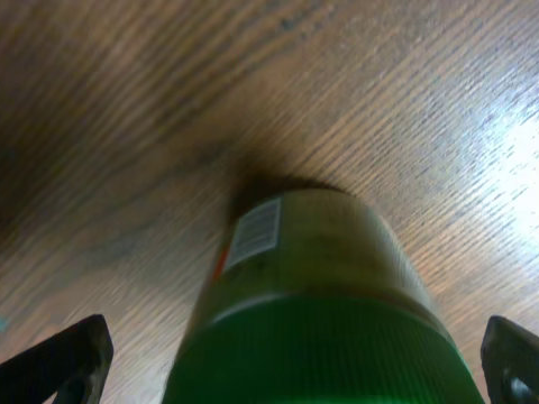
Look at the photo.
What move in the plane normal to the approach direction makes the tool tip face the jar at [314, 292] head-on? You'd go 0.003 m to the right and 0.028 m up.
